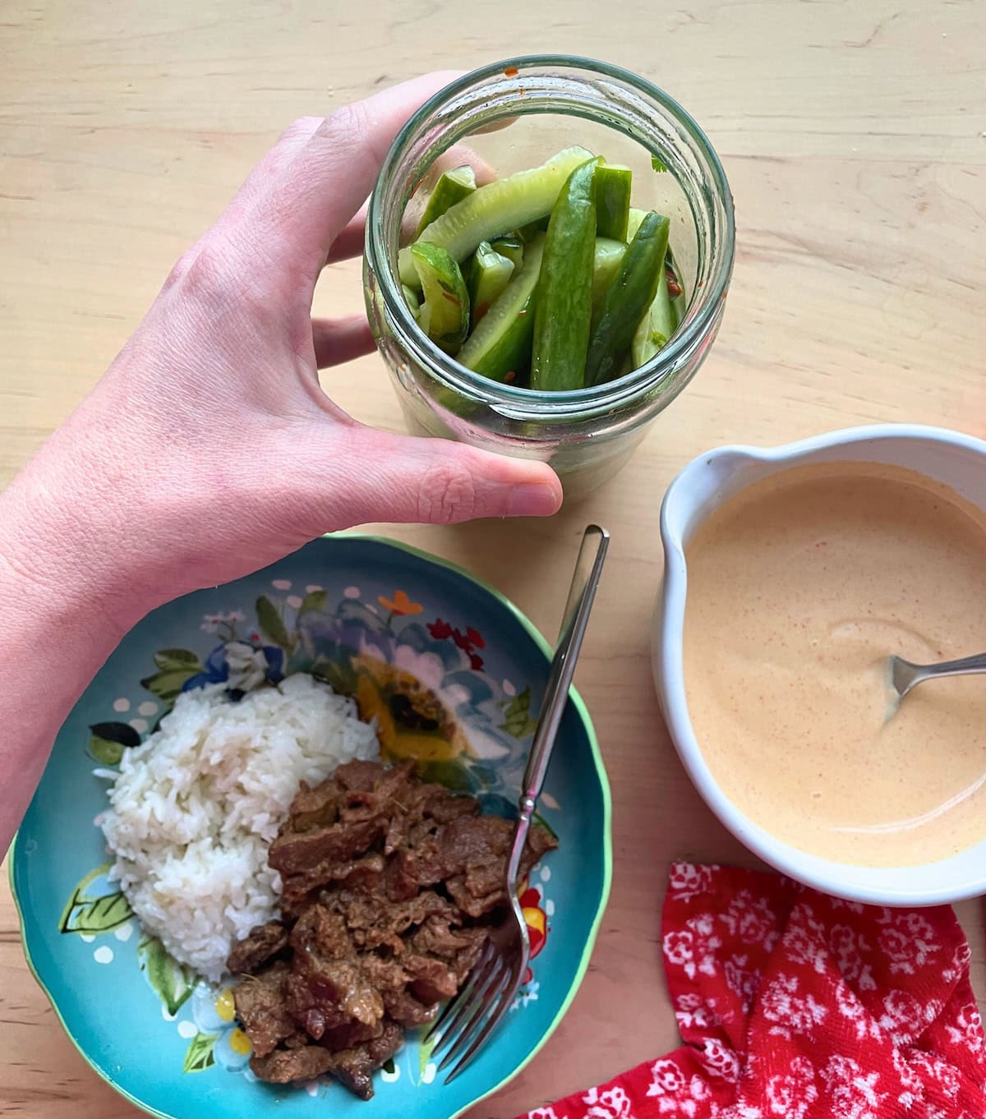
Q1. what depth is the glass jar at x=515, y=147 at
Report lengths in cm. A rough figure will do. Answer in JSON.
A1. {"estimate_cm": 45}

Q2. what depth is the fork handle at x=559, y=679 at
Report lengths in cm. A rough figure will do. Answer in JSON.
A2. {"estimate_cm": 47}

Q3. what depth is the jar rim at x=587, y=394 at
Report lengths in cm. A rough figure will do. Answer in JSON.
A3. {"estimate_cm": 39}

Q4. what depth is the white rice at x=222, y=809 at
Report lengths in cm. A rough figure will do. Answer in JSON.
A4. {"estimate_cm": 50}

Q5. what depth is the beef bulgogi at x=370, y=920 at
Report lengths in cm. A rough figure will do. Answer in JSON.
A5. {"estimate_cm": 48}

